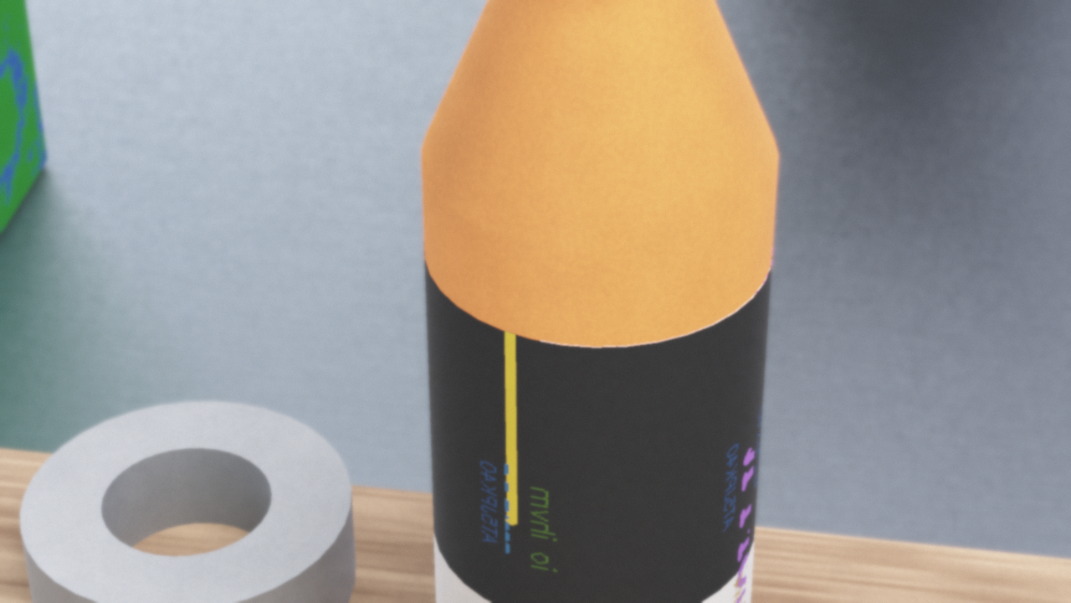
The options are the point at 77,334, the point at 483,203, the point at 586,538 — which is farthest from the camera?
the point at 77,334

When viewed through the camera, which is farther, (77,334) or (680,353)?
(77,334)

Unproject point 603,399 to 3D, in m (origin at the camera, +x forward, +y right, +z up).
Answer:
(0.357, 0.010, -0.015)

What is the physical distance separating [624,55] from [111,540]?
0.160 m

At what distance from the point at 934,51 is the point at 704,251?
204.8cm

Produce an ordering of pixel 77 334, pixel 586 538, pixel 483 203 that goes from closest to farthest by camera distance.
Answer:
pixel 483 203 → pixel 586 538 → pixel 77 334

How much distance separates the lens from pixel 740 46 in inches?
92.82

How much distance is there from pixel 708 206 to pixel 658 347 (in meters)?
0.023

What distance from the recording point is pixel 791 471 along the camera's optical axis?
1.813 m

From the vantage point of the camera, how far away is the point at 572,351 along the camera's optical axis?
1.157 ft

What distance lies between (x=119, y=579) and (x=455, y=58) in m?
1.928

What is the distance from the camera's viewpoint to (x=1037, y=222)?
2095mm

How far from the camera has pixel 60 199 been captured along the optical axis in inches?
83.87

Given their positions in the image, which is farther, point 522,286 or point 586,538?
point 586,538

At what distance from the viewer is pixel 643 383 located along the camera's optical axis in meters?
0.357

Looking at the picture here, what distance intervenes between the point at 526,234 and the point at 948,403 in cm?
157.4

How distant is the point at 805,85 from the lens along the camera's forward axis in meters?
2.295

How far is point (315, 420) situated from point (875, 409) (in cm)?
43.7

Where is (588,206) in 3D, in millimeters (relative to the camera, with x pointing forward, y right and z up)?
(341, 8, 14)

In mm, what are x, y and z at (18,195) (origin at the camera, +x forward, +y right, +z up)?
(2114, -456, 93)

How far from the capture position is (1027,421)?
6.109 ft

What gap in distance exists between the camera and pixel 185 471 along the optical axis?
468 mm
